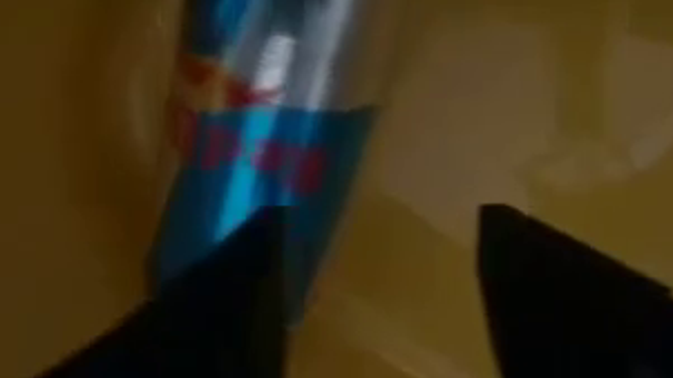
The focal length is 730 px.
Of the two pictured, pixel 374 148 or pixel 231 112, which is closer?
pixel 231 112

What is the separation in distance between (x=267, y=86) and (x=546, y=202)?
0.09m

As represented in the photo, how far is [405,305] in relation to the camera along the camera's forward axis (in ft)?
0.75

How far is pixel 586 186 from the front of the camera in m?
0.20

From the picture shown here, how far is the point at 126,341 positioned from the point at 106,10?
0.494 feet

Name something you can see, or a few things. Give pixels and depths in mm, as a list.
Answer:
- blue can (269, 72): 164 mm

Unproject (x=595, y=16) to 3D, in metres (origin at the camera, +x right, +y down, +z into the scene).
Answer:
(0.065, -0.043, 0.180)

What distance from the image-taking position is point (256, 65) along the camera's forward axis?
163mm

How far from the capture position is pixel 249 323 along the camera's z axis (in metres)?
0.08

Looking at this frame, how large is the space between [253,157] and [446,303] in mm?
85

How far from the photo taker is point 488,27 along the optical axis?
7.33 inches

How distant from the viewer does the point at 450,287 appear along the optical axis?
0.732 ft

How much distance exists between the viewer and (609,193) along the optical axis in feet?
0.66

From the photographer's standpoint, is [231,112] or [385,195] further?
[385,195]

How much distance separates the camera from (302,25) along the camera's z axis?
6.24 inches

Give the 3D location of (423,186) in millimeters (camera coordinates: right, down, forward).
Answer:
(25, -1, 211)

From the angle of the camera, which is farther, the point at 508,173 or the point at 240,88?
the point at 508,173
